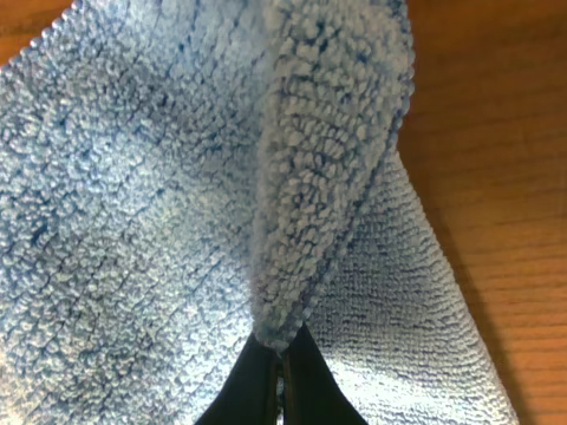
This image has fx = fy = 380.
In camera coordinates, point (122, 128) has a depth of 8.8 centimetres.
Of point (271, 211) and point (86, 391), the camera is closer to point (271, 211).
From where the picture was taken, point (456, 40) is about 7.9 centimetres away.
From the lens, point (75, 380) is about 10.6 centimetres away.
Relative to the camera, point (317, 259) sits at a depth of 8.8 centimetres.
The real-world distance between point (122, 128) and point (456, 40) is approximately 7.6 centimetres.
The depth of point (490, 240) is 9.2 centimetres.
